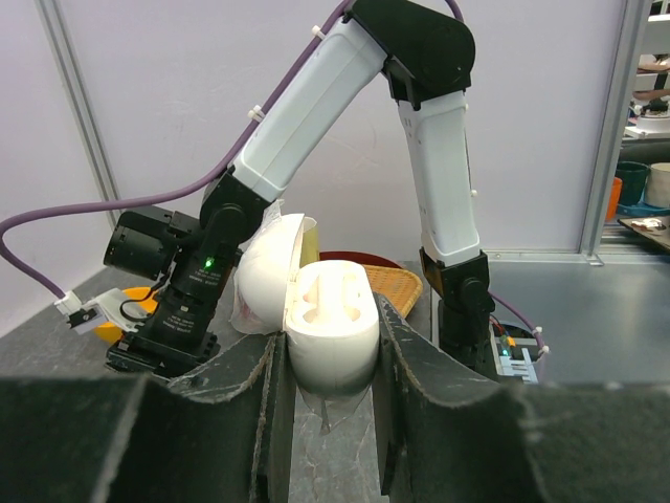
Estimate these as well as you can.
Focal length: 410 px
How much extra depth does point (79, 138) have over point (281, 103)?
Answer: 48.8 cm
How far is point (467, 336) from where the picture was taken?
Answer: 52.7 cm
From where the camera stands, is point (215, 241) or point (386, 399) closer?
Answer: Point (386, 399)
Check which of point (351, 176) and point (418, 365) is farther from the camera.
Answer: Point (351, 176)
